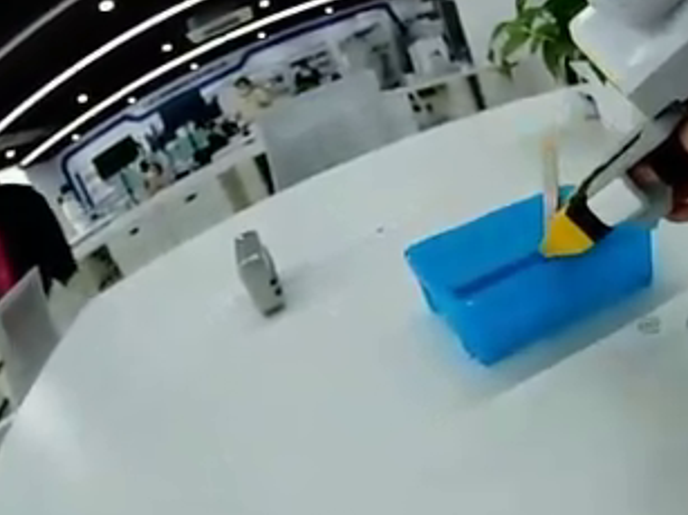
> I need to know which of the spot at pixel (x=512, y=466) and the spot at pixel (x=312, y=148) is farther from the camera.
the spot at pixel (x=312, y=148)
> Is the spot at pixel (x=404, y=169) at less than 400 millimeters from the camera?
no
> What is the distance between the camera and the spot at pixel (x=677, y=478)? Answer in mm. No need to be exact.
167 millimeters
